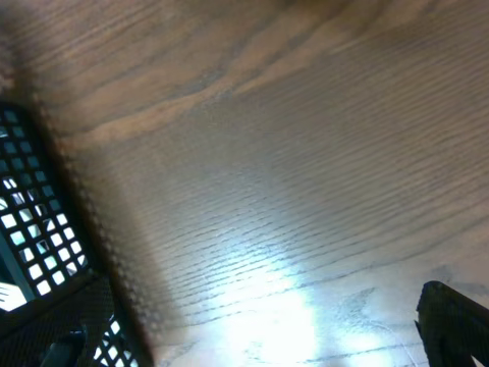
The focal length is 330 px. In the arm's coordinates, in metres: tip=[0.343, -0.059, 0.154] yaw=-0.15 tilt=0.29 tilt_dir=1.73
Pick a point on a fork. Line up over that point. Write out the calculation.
Fork: at (1, 295)
Spot straight below the gripper: (282, 194)
Error right in the picture ≈ -0.235 m
Error up in the picture ≈ -0.089 m
Picture right, in the arm's axes = (cos(yaw), sin(yaw)) = (cos(-0.15), sin(-0.15)) = (0.989, -0.149)
Picture up, in the arm's axes = (-sin(yaw), cos(yaw)) = (0.149, 0.989)
Move = error right × picture right + error up × picture up = -0.235 × (0.989, -0.149) + (-0.089) × (0.149, 0.989) = (-0.246, -0.053) m
Target = tip + move = (0.343, -0.059) + (-0.246, -0.053) = (0.097, -0.112) m
Length of the move = √((-0.246)² + (-0.053)²) = 0.252 m
Lined up before the move (within 0.02 m)? 0.252 ≥ 0.02, so no
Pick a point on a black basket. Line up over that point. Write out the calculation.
Black basket: at (14, 240)
Spot straight below the gripper: (282, 194)
Error right in the picture ≈ -0.165 m
Error up in the picture ≈ -0.020 m
Picture right, in the arm's axes = (cos(yaw), sin(yaw)) = (cos(-0.15), sin(-0.15)) = (0.989, -0.149)
Picture up, in the arm's axes = (-sin(yaw), cos(yaw)) = (0.149, 0.989)
Move = error right × picture right + error up × picture up = -0.165 × (0.989, -0.149) + (-0.020) × (0.149, 0.989) = (-0.166, 0.005) m
Target = tip + move = (0.343, -0.059) + (-0.166, 0.005) = (0.177, -0.054) m
Length of the move = √((-0.166)² + 0.005²) = 0.166 m
Lined up before the move (within 0.02 m)? 0.166 ≥ 0.02, so no
